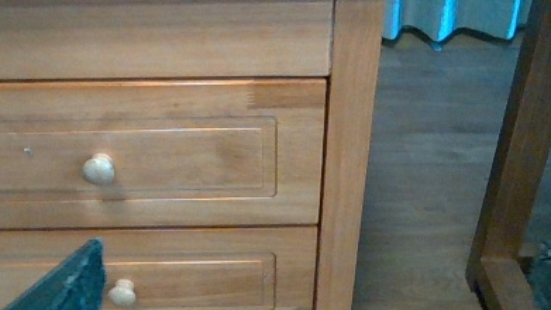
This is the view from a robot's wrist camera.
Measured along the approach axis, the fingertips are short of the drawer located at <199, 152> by 320 millimeters.
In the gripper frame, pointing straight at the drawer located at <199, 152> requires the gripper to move down.
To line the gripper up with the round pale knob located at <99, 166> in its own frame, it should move 141 millimeters left and 186 millimeters down.
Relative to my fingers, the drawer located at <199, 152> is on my left.
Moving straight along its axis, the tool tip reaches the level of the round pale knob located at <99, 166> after 303 millimeters.
